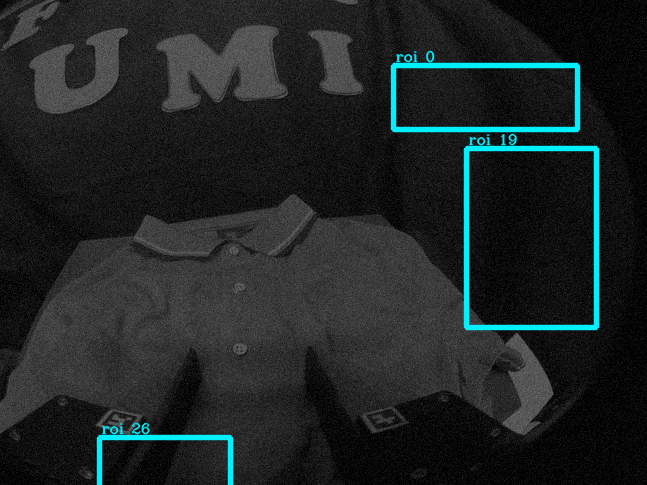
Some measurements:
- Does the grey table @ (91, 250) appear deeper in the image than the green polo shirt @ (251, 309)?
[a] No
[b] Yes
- [b] Yes
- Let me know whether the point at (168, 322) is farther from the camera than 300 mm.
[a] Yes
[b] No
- [b] No
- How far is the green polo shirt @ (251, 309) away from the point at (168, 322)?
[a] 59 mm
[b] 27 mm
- [a] 59 mm
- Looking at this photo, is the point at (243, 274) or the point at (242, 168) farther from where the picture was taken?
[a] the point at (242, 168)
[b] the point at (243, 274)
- [a] the point at (242, 168)
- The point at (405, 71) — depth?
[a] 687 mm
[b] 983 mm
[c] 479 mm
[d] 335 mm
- [a] 687 mm
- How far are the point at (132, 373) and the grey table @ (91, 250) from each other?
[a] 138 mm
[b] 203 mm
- [b] 203 mm
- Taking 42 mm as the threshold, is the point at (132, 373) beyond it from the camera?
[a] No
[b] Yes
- [b] Yes
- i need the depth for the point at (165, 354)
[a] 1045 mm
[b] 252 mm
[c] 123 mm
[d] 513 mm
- [c] 123 mm
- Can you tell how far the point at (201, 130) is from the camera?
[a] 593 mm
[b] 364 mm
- [a] 593 mm
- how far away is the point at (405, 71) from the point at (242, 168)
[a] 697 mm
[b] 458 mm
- [a] 697 mm
